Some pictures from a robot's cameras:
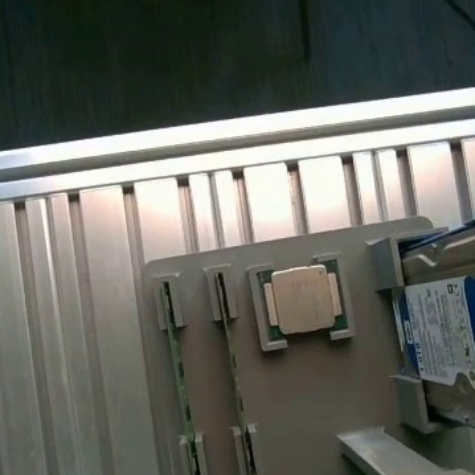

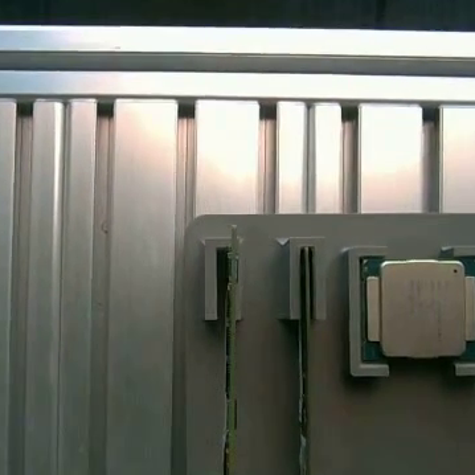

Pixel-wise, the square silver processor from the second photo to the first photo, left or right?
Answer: left
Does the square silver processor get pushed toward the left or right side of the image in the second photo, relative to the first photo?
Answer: right
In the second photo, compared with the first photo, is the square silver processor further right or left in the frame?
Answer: right
